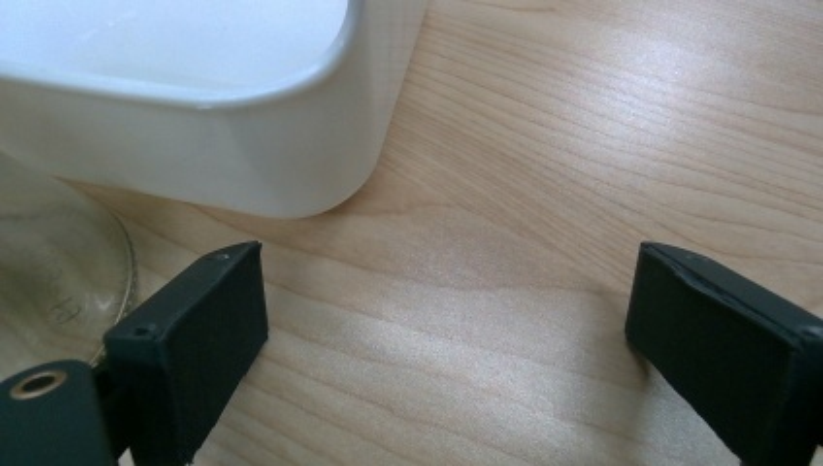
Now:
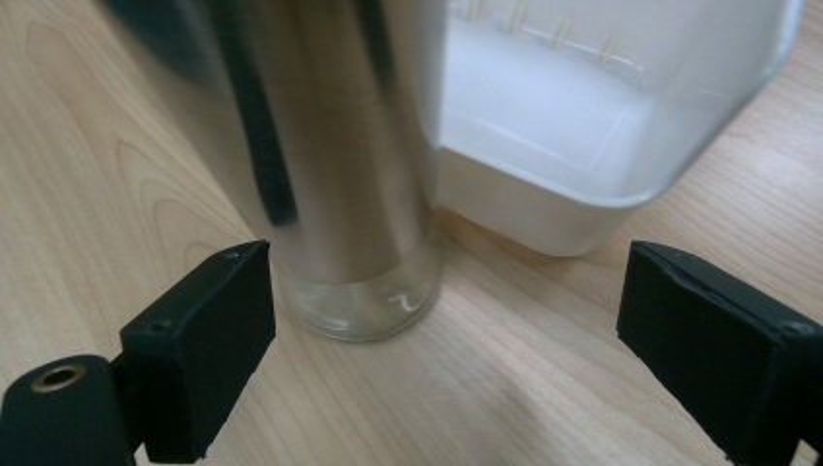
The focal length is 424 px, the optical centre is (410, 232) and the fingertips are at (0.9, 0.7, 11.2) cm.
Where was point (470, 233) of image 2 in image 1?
[189, 219]
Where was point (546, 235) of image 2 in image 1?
[253, 186]
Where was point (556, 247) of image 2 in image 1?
[292, 203]
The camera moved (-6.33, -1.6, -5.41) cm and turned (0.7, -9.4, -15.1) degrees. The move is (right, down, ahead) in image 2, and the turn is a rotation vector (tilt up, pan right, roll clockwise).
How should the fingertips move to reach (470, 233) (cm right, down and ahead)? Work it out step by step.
In image 1: (189, 219)
Lens distortion: small
Corrected for the turn = (189, 219) rotated by (-0.7, 9.4, 15.1) degrees = (280, 180)
Parallax in x = 280 - 470 = -190 px
Pixels from centre = 280 - 410 = -130 px
Depth = (focal length · move right - pixels from centre · move ahead) / parallax = (424 · (-6.33) - (-130) · (-5.41)) / (-190) = (-2683.92 - 703.3) / (-190) = -3387.22 / (-190) = 17.8 cm
Right of the camera = (x - centre x) · depth / focal length = (470 - 410) · 17.8 / 424 = 2.5 cm
Down from the camera = (y - centre y) · depth / focal length = (233 - 232) · 17.8 / 424 = 0.0 cm
Offset = (right, down, depth) - fingertips = (2.5, 0.0, 17.8) - (0.9, 0.7, 11.2) = (1.6, -0.7, 6.6) cm
Between the fingers? no
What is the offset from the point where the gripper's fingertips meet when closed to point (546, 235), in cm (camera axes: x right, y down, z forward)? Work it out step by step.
In image 1: (253, 186)
Lens distortion: small
Corrected for the turn = (253, 186) rotated by (-0.7, 9.4, 15.1) degrees = (343, 164)
Parallax in x = 343 - 546 = -203 px
Pixels from centre = 343 - 410 = -67 px
Depth = (focal length · move right - pixels from centre · move ahead) / parallax = (424 · (-6.33) - (-67) · (-5.41)) / (-203) = (-2683.92 - 362.47) / (-203) = -3046.39 / (-203) = 15.0 cm
Right of the camera = (x - centre x) · depth / focal length = (546 - 410) · 15.0 / 424 = 4.8 cm
Down from the camera = (y - centre y) · depth / focal length = (235 - 232) · 15.0 / 424 = 0.1 cm
Offset = (right, down, depth) - fingertips = (4.8, 0.1, 15.0) - (0.9, 0.7, 11.2) = (3.9, -0.6, 3.8) cm
Between the fingers? no
